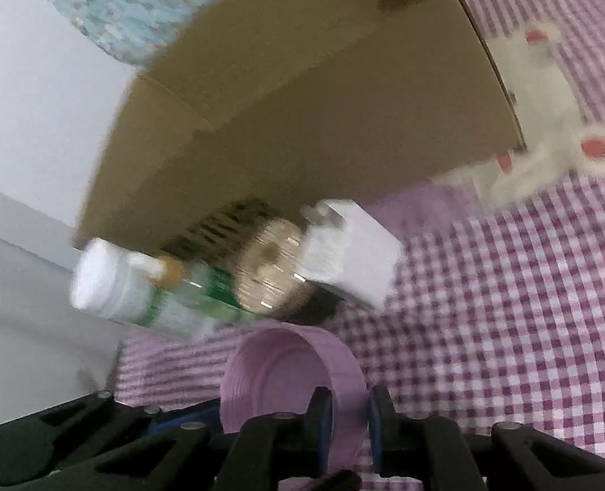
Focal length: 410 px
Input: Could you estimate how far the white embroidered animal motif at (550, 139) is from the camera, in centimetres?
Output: 19.9cm
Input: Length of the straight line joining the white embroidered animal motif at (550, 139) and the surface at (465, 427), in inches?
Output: 6.3in
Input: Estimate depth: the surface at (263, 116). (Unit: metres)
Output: 0.195m
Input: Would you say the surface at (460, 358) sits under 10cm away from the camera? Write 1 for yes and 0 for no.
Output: 0
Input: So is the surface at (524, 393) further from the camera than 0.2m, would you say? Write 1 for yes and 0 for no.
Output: 0
